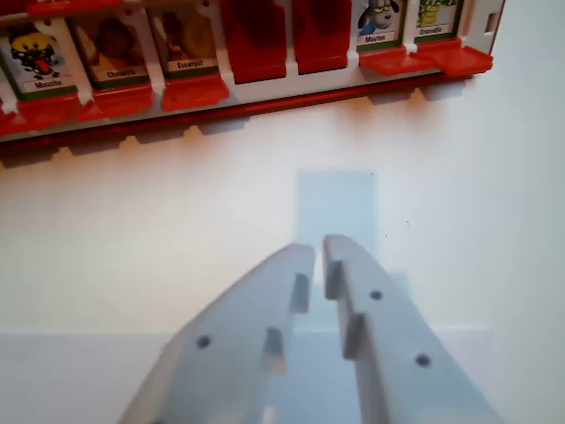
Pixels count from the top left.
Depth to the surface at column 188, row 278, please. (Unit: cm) 16.9 cm
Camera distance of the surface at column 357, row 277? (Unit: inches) 3.3 in
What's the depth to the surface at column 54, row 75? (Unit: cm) 14.9 cm
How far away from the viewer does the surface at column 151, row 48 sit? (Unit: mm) 149 mm
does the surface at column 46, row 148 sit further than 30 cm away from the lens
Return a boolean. false
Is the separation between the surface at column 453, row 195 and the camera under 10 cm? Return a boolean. false
